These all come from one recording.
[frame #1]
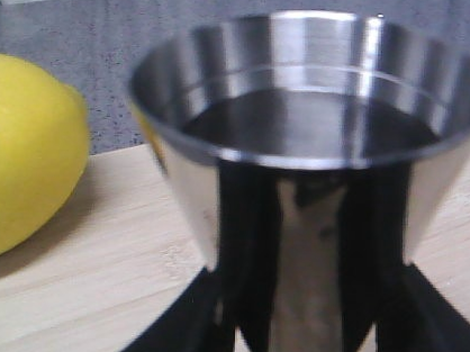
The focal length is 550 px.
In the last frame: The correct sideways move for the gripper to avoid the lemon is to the right.
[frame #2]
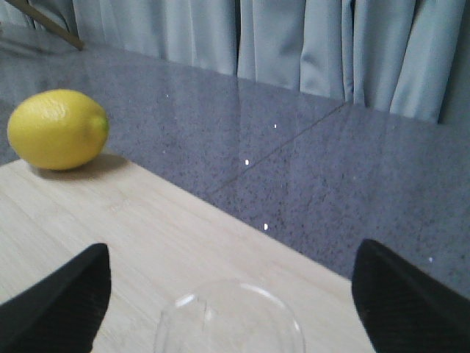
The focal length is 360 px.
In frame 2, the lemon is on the left.
